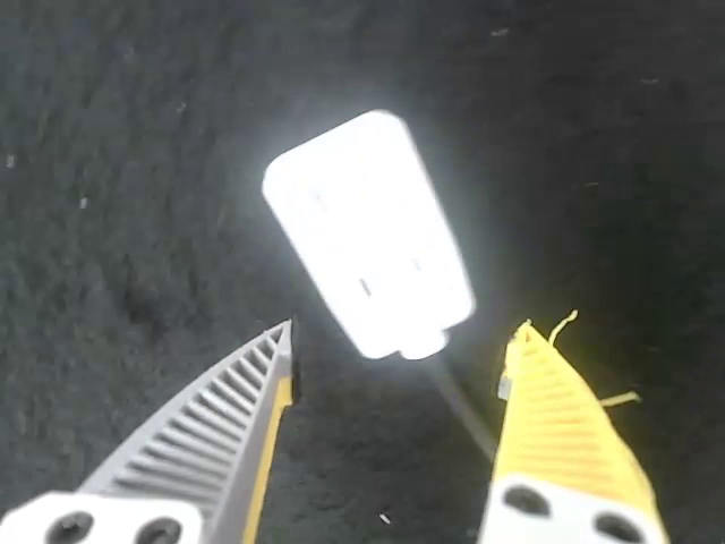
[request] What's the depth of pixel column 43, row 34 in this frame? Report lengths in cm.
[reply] 11.6 cm.
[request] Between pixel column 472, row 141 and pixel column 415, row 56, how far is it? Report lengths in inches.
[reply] 0.9 in.
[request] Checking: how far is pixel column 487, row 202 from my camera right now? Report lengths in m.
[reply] 0.127 m.
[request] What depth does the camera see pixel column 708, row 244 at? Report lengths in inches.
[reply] 5.2 in.
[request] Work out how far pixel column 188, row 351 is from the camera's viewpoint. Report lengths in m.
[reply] 0.131 m.
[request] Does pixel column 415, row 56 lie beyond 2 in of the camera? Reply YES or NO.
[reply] YES.
